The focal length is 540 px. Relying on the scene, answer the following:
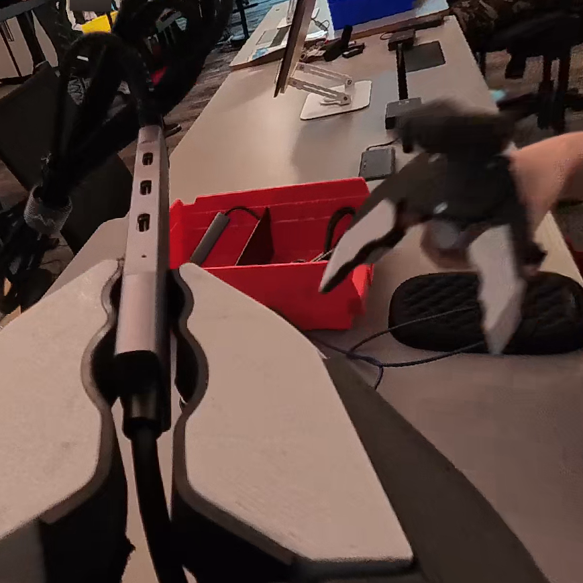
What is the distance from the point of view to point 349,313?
656 millimetres

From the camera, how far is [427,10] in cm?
200.7

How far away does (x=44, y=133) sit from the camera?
1.20m

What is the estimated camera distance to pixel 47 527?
0.200 ft

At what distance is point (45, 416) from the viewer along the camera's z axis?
75 mm

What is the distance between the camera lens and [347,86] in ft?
5.13

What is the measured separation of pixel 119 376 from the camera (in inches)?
3.74
